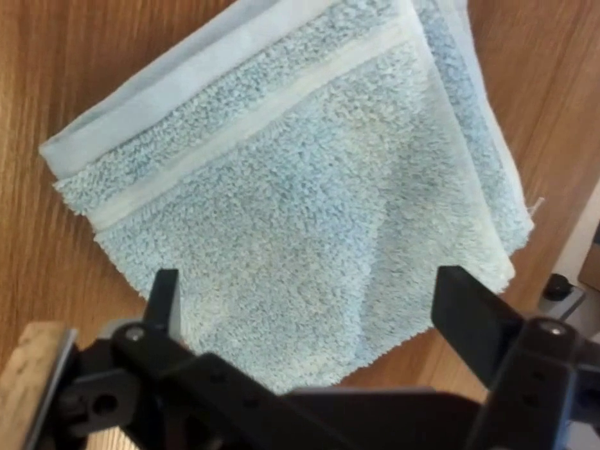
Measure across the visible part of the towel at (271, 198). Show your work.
True size ≈ 17.5 cm
Opposite edges: (127, 279), (482, 82)
Apparent size = √((482 - 127)² + (279 - 82)²) = 406 px
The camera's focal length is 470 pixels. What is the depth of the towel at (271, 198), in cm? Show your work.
Depth = focal length · true size / apparent size = 470 · 17.5 / 406 = 20.3 cm
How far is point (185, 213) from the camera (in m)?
0.20
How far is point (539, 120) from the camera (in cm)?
23.4
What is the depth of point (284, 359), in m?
0.24
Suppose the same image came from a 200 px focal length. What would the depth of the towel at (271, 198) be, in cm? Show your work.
Depth = focal length · true size / apparent size = 200 · 17.5 / 406 = 8.6 cm
